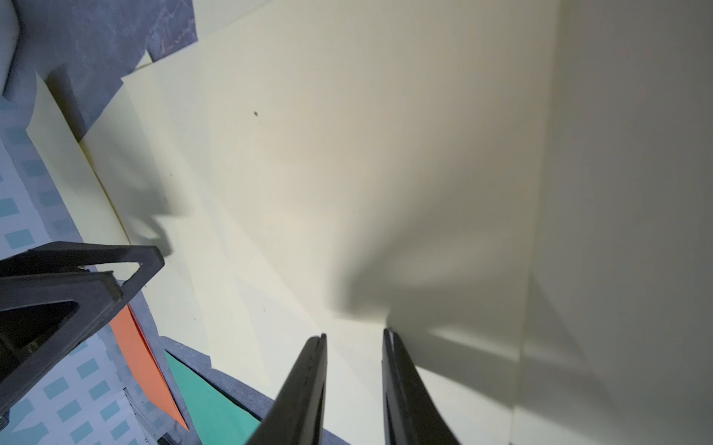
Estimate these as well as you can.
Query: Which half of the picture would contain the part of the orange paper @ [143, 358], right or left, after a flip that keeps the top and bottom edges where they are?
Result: Right.
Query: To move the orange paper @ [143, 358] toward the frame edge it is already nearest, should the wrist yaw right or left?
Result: Right.
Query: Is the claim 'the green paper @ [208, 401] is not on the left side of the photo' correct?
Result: No.
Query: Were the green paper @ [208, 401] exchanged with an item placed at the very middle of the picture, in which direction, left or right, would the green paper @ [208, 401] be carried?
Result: Right.
